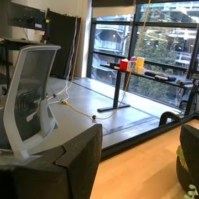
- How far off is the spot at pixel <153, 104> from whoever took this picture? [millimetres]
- 3417 millimetres.
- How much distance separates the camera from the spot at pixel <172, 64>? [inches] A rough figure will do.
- 119 inches.
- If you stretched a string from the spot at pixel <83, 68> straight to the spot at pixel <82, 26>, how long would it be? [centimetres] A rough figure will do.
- 93 centimetres.
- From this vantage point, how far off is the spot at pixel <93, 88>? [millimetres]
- 4072 millimetres.
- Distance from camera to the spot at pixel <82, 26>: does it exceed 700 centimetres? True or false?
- False.
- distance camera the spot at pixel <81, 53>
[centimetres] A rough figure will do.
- 428 centimetres.
